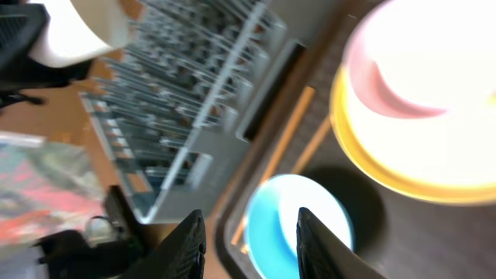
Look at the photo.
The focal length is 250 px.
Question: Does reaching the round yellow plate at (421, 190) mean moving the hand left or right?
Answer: right

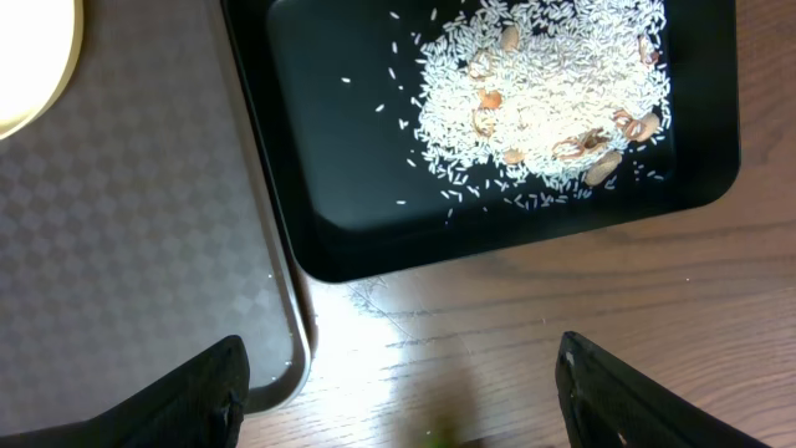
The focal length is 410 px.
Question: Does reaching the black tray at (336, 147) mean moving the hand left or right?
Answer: left

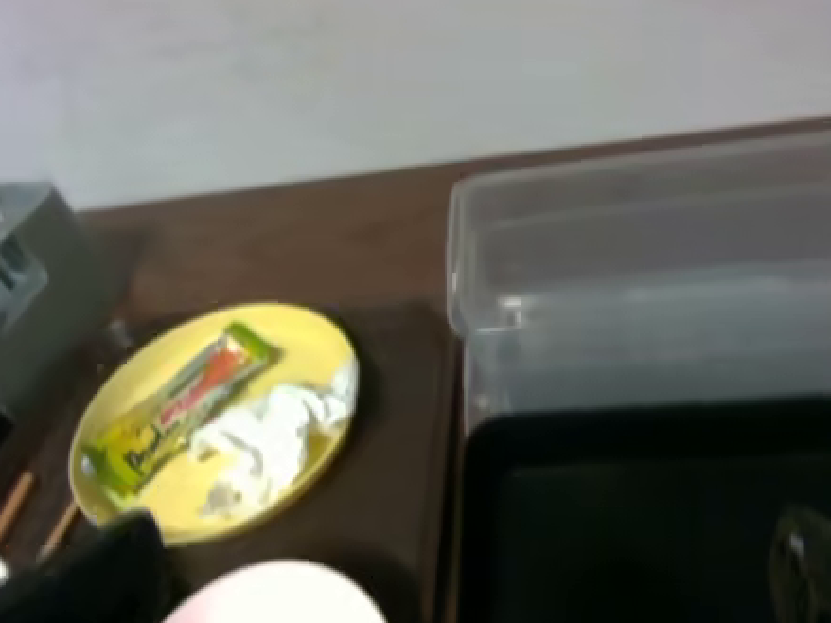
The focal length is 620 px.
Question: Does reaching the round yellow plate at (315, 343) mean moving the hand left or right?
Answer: left

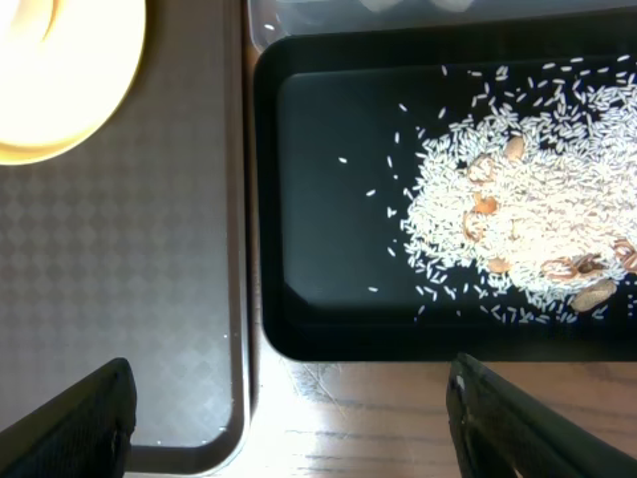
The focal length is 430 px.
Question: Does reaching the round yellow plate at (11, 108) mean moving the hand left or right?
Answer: left

